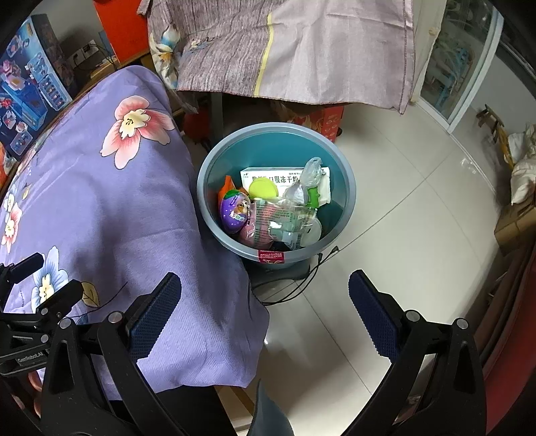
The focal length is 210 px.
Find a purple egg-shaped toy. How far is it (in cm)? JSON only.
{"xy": [233, 209], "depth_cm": 30.8}
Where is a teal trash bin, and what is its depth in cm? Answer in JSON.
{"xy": [267, 144], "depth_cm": 36.1}
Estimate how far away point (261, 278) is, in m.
0.55
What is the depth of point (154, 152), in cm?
23.6
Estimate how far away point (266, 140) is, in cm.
35.3
